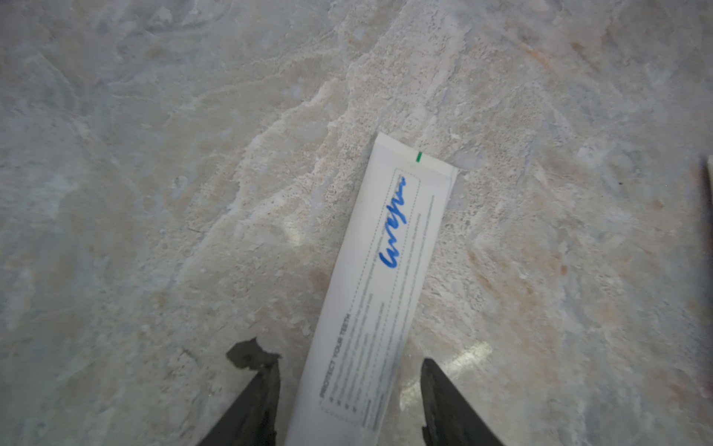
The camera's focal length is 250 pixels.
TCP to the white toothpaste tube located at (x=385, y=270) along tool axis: 3 centimetres.
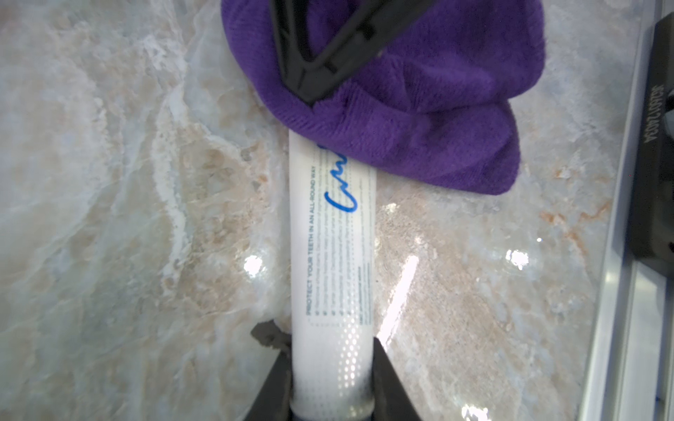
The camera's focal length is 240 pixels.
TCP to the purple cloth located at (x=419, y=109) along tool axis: 5 centimetres.
